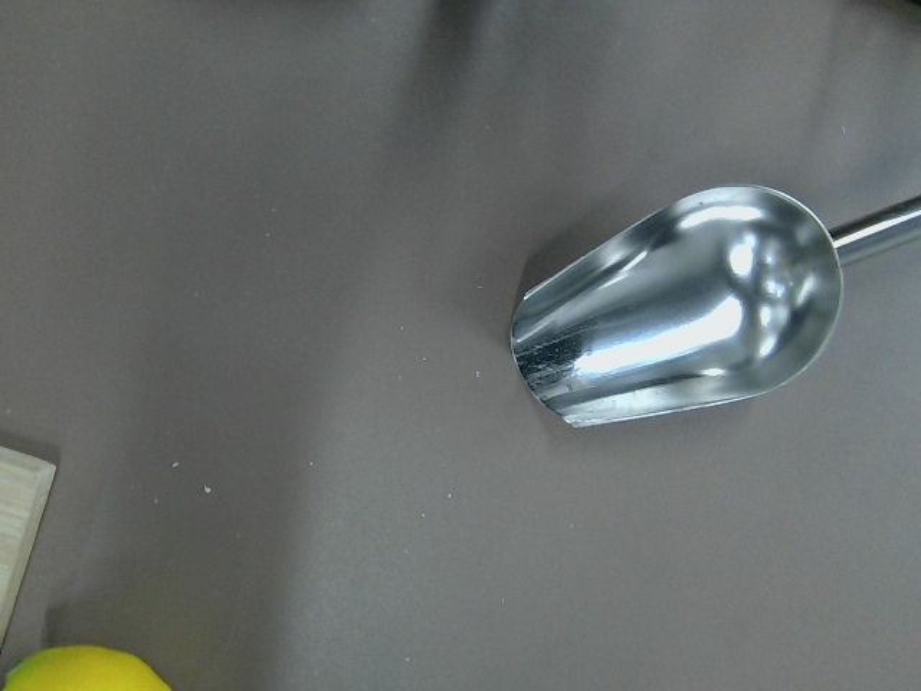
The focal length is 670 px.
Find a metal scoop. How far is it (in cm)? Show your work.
Position in the image: (708, 303)
Endpoints: (701, 192), (738, 399)
Span in the image = sqrt((738 - 701)^2 + (399 - 192)^2) = 210 px
Real span ≈ 9.8 cm
Depth = focal length * real span / span in the image = 670 * 9.8 / 210 = 31.3 cm
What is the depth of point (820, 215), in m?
0.343
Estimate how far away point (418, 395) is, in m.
0.332
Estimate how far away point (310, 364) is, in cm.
32.6
